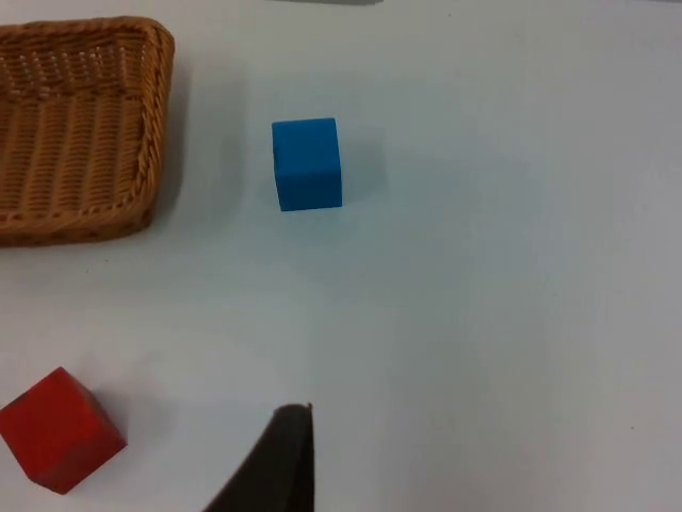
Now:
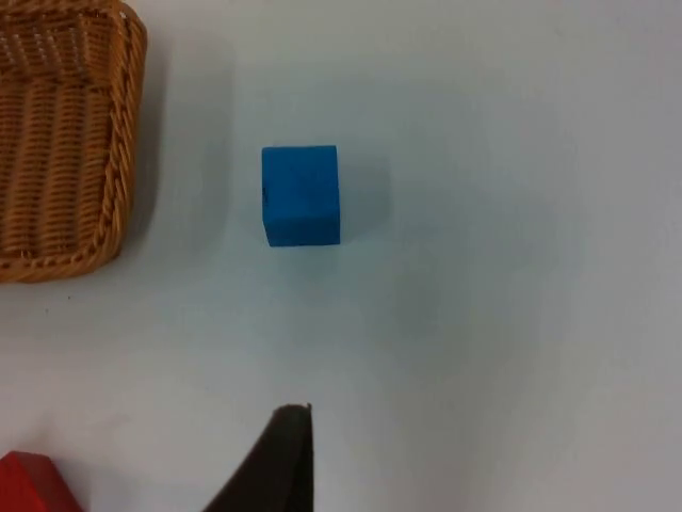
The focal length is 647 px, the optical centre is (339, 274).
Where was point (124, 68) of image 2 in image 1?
[156, 67]
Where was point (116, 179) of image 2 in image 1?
[150, 146]
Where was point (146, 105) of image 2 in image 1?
[172, 110]
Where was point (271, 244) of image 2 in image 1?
[282, 208]
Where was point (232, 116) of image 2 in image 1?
[246, 114]
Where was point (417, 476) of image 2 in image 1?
[422, 389]
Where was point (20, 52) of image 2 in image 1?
[67, 68]
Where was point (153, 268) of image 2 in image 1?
[181, 234]
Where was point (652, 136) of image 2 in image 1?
[607, 109]
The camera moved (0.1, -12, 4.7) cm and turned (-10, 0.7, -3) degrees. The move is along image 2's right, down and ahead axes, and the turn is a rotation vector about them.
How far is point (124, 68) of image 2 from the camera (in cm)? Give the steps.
In image 1: (156, 67)
Lens distortion: small
With the camera's turn undone = (156, 67) rotated by (10, -0.7, 3) degrees = (148, -78)
Disparity in y = -78 - 68 = -146 px
Pixels from centre = -78 - 274 = -352 px
Depth = (focal length * move down - pixels from centre * move ahead) / disparity = (647 * (-12) - (-352) * 4.7) / (-146) = (-7764 - (-1654.4)) / (-146) = -6109.6 / (-146) = 41.8 cm
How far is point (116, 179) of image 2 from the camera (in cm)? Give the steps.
In image 1: (150, 146)
Lens distortion: small
With the camera's turn undone = (150, 146) rotated by (10, -0.7, 3) degrees = (141, 12)
Disparity in y = 12 - 179 = -167 px
Pixels from centre = 12 - 274 = -262 px
Depth = (focal length * move down - pixels from centre * move ahead) / disparity = (647 * (-12) - (-262) * 4.7) / (-167) = (-7764 - (-1231.4)) / (-167) = -6532.6 / (-167) = 39.1 cm
